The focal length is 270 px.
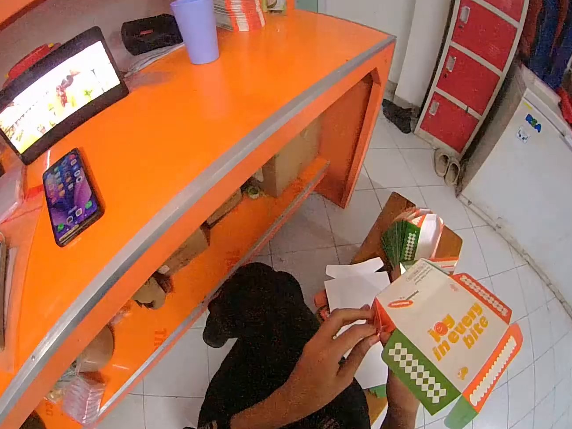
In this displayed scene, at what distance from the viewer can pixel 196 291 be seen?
35.60 inches

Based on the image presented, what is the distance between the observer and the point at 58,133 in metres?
0.36

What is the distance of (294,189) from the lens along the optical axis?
3.631 feet

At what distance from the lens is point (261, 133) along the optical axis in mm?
352

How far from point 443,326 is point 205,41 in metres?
0.58

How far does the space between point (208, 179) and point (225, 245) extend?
716mm

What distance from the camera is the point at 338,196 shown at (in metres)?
1.28

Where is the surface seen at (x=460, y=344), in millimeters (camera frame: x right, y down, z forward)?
(192, 126, 218)

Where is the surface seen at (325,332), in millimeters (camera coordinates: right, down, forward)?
(46, 126, 273)

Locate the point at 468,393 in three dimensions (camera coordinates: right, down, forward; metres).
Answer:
(0.189, 0.159, 0.174)

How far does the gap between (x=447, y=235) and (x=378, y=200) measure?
2.071 ft

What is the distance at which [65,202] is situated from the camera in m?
0.27

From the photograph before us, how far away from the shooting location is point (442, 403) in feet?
0.58

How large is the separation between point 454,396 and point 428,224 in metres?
0.44

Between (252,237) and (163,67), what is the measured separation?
0.68 m

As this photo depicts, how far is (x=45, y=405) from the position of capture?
0.54m

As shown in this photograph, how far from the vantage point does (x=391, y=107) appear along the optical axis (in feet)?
6.03
